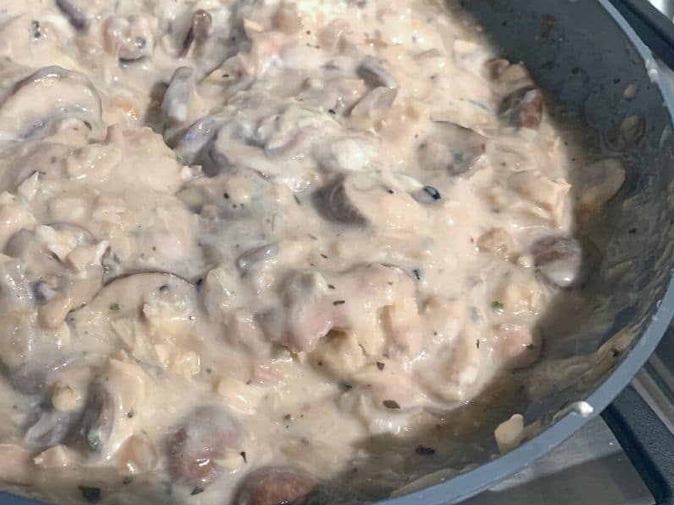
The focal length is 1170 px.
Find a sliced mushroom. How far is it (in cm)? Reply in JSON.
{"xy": [144, 294], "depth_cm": 32.7}
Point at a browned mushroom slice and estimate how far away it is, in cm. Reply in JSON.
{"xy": [42, 104], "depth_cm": 37.1}
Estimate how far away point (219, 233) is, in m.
0.35
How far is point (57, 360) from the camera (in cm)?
32.1
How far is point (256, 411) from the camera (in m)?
0.32
